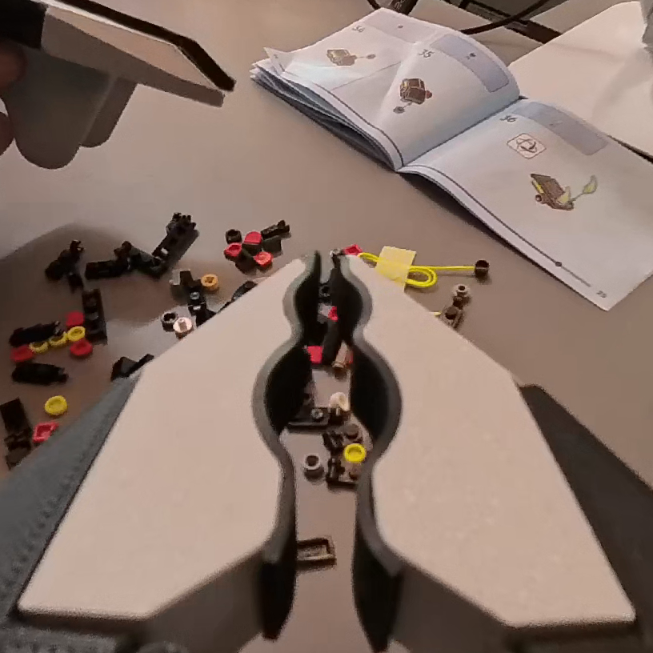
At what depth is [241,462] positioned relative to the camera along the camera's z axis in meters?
0.082

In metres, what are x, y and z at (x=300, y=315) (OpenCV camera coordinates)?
(-0.005, -0.002, 0.113)

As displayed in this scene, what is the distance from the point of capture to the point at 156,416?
8.9cm

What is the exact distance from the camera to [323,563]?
21.2 cm

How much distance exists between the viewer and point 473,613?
0.215ft

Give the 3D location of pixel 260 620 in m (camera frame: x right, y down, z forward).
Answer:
(-0.008, 0.034, 0.074)

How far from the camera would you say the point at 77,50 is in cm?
22.1

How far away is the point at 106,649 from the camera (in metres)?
0.062

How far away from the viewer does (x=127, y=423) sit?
88mm

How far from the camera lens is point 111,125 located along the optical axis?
288 mm

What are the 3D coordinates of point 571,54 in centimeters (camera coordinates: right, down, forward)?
(15.8, -17.6, 41.2)

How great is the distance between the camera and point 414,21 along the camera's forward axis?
41.5 centimetres
